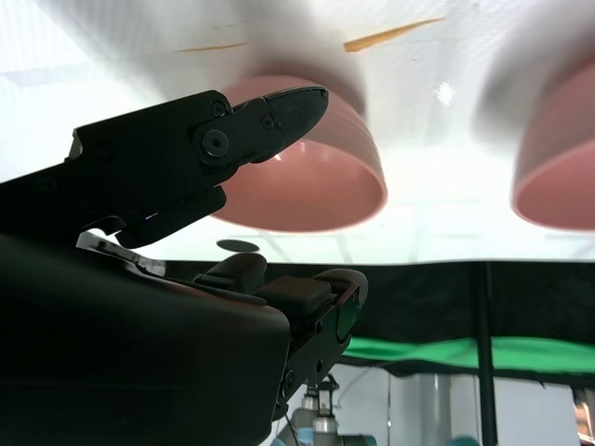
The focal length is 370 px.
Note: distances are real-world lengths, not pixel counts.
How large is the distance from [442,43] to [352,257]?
1.249 ft

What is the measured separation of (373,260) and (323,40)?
0.398 metres

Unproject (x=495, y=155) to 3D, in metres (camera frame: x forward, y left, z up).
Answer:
(0.257, -0.138, 0.050)

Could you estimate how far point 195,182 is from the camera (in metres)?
0.089

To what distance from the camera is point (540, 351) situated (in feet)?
2.201

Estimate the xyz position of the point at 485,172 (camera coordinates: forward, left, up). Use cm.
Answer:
(28.0, -14.2, 4.1)

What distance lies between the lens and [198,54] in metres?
0.194

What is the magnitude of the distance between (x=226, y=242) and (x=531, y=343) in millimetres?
589

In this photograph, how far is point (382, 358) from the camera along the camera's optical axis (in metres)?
0.801

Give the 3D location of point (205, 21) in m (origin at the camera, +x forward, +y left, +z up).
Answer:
(0.174, 0.045, 0.098)

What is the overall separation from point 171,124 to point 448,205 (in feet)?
1.006

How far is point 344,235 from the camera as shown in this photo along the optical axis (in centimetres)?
44.6

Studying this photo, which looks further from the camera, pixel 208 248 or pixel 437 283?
pixel 437 283

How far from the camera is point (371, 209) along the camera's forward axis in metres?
0.223

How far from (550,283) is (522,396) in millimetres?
1378

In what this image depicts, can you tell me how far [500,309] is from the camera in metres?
0.709

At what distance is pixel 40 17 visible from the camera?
179 millimetres

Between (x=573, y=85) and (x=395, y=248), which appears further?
(x=395, y=248)

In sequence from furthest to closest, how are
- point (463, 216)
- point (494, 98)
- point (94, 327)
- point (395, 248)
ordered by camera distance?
point (395, 248) > point (463, 216) > point (494, 98) > point (94, 327)

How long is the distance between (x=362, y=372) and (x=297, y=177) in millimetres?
1900

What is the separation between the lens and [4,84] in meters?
0.228

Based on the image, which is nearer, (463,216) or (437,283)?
(463,216)

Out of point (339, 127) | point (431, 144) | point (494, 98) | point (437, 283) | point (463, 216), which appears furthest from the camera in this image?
point (437, 283)
